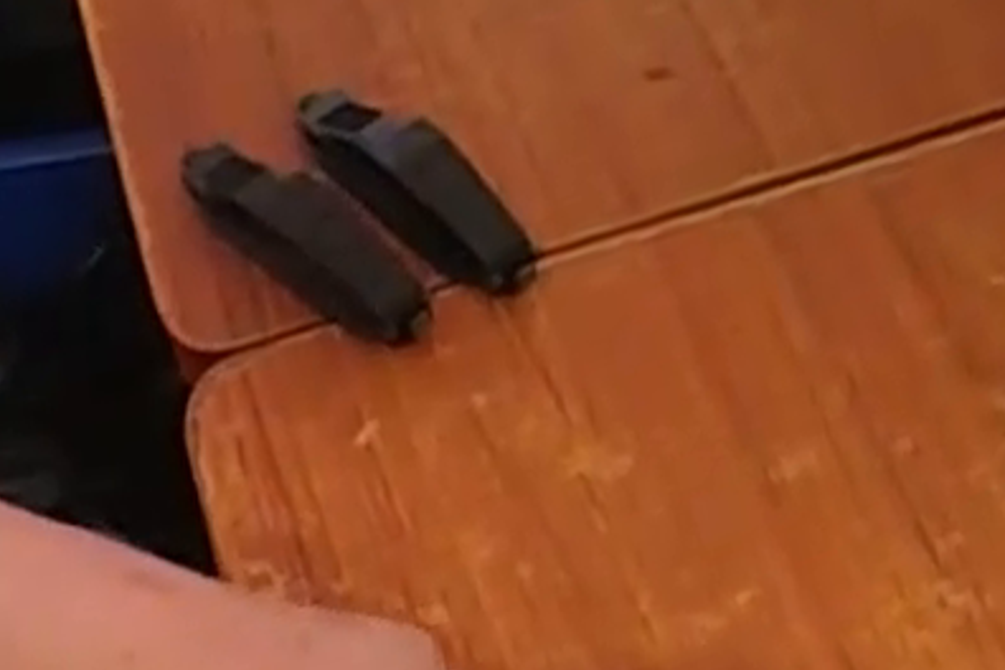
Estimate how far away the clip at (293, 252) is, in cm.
43.4
